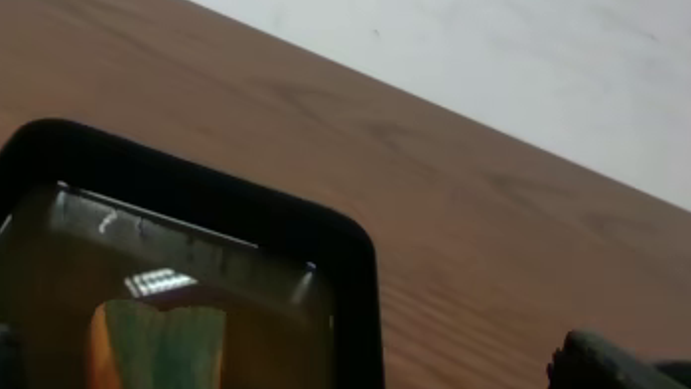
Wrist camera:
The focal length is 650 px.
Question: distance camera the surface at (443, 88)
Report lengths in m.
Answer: about 0.626 m

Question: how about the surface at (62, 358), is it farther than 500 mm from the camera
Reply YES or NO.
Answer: NO

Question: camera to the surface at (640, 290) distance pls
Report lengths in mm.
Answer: about 514 mm

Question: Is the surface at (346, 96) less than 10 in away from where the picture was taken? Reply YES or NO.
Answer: NO

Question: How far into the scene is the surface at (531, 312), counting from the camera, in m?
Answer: about 0.433 m

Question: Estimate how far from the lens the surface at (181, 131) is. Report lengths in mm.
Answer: about 425 mm

